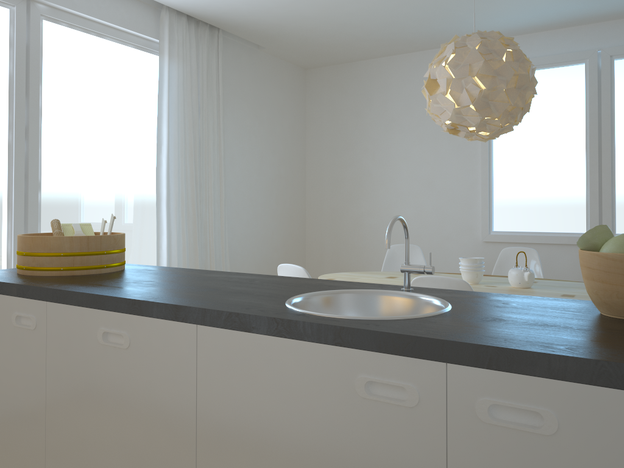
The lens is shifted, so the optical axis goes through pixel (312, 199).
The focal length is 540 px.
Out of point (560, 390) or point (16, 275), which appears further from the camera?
point (16, 275)

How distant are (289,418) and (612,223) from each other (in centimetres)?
399

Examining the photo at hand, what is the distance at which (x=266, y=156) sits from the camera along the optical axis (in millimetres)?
5242

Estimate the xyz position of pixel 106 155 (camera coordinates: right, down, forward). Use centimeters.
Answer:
(-145, -31, 379)

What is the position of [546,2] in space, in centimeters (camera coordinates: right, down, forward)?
(172, -145, 396)

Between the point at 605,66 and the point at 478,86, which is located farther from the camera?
the point at 605,66

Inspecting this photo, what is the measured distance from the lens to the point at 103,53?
3784 millimetres

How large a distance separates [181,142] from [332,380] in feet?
11.0

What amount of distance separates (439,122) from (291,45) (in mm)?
2240

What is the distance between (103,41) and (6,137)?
3.30ft

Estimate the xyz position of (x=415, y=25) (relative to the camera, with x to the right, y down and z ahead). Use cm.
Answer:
(85, -144, 445)

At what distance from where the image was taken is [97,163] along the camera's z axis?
12.2 ft

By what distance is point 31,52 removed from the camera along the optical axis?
330cm

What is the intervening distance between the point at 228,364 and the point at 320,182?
4572 millimetres

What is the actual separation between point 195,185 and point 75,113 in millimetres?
1053

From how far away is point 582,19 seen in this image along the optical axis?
430 centimetres

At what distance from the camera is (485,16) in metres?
4.25

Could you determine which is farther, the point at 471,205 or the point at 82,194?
the point at 471,205

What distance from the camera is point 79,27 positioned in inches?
142

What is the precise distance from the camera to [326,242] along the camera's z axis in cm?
570

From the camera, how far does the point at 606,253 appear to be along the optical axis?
1127 millimetres

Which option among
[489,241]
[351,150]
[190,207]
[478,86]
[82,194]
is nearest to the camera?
[478,86]

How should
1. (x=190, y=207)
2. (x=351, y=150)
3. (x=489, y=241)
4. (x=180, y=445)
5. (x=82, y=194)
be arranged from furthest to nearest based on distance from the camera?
(x=351, y=150), (x=489, y=241), (x=190, y=207), (x=82, y=194), (x=180, y=445)
